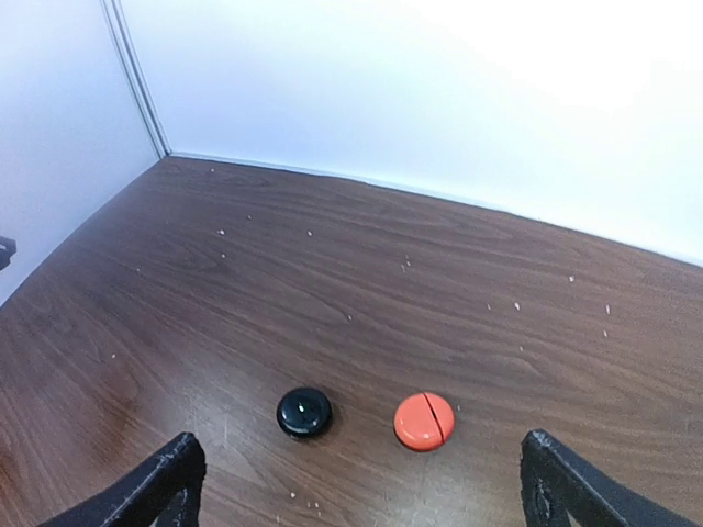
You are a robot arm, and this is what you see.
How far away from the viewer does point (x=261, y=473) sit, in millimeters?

280

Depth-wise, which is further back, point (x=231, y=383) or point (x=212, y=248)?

point (x=212, y=248)

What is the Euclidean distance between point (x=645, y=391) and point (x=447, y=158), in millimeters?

396

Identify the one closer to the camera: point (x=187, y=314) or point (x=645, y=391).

point (x=645, y=391)

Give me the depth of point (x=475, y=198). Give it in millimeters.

524

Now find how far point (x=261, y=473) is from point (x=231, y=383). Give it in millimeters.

101

